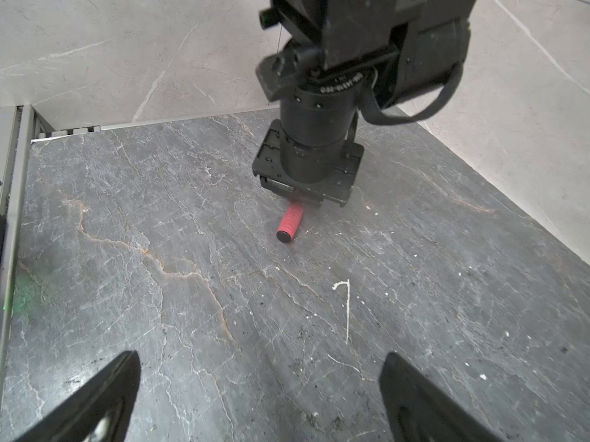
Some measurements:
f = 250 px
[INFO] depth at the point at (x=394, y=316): 29.5 cm
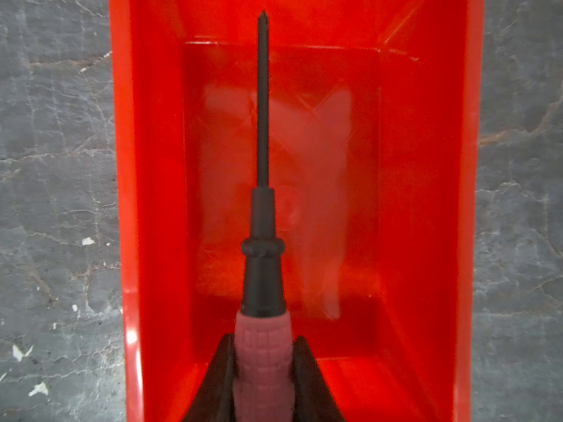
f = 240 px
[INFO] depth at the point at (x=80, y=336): 13.4 cm
